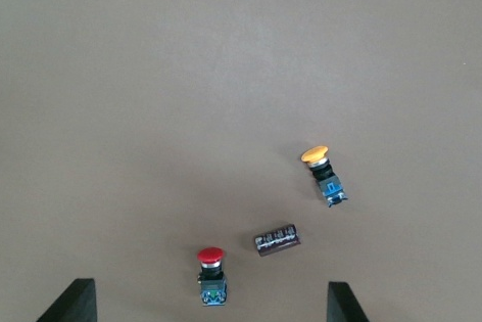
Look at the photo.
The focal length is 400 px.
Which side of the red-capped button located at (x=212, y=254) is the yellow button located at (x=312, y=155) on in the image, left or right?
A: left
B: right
B
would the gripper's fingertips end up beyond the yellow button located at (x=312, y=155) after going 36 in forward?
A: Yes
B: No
A
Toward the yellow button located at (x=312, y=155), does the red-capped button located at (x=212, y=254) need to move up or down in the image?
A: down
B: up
B
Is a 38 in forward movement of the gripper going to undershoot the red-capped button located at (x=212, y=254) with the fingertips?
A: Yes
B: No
B
